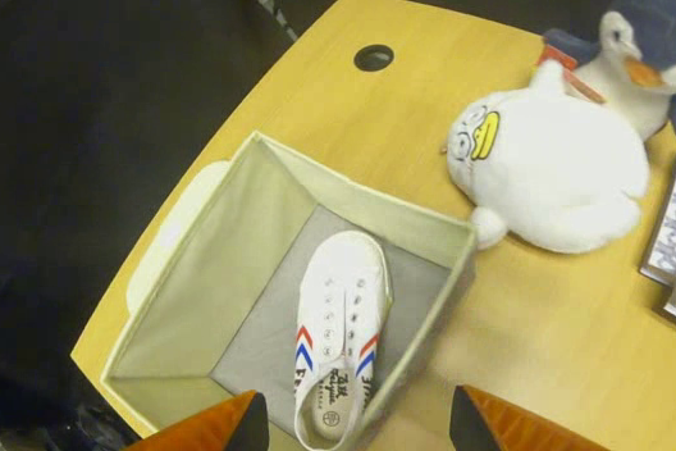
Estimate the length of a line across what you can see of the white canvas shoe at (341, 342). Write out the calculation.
Real size ≈ 7.4 cm
Opposite edges: (296, 340), (378, 345)
Size in the image = √((378 − 296)² + (345 − 340)²) = 82 px
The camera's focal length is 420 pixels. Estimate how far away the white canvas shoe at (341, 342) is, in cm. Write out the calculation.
Depth = focal length × real size / size in the image = 420 × 7.4 / 82 = 37.9 cm
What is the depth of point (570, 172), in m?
0.308
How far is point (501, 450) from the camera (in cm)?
9.9
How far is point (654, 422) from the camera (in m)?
0.302
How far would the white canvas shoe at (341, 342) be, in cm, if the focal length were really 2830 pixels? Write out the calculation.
Depth = focal length × real size / size in the image = 2830 × 7.4 / 82 = 255.4 cm
